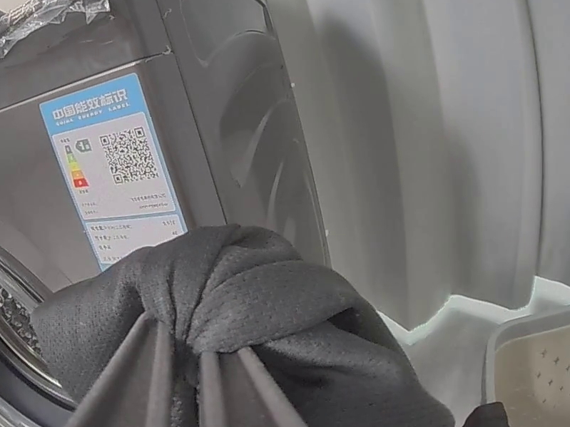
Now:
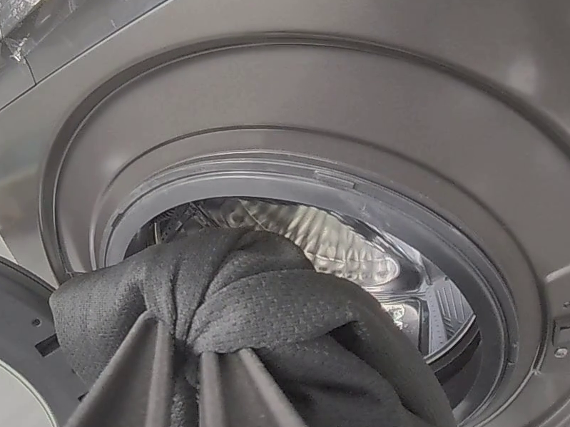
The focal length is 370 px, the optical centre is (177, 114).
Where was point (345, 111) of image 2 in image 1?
out of view
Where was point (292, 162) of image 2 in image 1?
out of view
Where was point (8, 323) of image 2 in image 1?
out of view
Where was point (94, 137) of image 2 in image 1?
out of view
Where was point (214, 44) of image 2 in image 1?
out of view
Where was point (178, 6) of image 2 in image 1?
out of view
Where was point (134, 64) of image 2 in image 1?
out of view
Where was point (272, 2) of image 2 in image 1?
out of view
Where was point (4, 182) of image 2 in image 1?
out of view
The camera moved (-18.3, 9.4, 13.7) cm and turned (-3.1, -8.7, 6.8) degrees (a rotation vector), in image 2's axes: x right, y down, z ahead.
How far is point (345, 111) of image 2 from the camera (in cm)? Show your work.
In image 1: out of view, so can't triangulate
Estimated depth ≈ 16.7 cm
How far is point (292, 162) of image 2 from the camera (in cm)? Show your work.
In image 1: out of view, so can't triangulate
Estimated depth ≈ 19.1 cm
